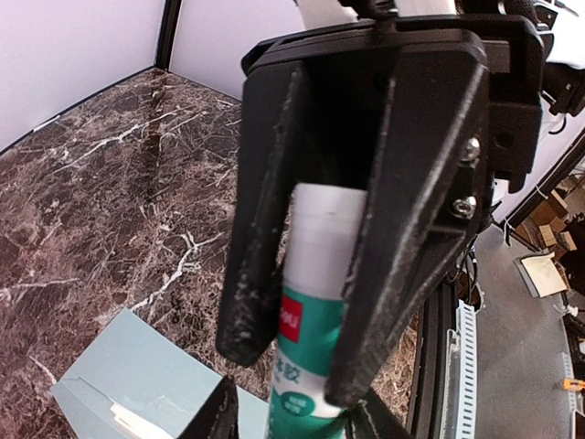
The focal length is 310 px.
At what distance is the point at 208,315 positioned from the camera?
33.3cm

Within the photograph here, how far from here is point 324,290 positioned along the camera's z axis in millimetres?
65

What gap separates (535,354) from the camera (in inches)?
17.49

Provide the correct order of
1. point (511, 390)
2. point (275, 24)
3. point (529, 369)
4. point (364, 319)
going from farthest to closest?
point (275, 24)
point (529, 369)
point (511, 390)
point (364, 319)

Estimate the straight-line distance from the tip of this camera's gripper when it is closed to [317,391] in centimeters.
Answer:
3.0

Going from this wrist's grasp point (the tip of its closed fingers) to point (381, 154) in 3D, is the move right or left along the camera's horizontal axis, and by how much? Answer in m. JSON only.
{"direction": "right", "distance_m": 0.017}

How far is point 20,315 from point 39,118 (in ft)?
1.273

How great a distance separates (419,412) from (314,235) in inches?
15.21

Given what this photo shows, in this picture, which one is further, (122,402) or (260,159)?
(122,402)

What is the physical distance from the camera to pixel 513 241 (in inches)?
26.83

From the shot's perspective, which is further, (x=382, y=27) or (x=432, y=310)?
(x=432, y=310)

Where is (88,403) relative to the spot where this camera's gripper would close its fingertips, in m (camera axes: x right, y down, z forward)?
(-0.189, 0.119, 0.129)

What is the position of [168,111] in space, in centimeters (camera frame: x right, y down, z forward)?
(-22.6, -21.3, 55.8)

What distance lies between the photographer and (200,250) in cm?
38.5

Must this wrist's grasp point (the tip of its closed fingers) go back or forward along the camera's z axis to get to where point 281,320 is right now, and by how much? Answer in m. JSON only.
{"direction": "back", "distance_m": 0.020}

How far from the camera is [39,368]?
0.222 meters

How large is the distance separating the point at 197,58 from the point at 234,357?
804 millimetres

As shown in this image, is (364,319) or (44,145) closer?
(364,319)

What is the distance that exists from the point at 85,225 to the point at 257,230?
1.216ft

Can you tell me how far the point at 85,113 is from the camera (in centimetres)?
48.0

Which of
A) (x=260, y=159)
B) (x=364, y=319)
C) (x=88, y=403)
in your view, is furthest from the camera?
(x=88, y=403)

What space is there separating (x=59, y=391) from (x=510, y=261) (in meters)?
0.861

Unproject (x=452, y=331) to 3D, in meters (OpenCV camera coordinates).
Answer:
(0.261, 0.172, 0.419)

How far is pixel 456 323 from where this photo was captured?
43.7cm

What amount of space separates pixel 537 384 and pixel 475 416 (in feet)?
0.684

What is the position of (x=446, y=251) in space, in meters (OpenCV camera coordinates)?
(0.047, 0.009, 0.083)

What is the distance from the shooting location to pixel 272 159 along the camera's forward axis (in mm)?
74
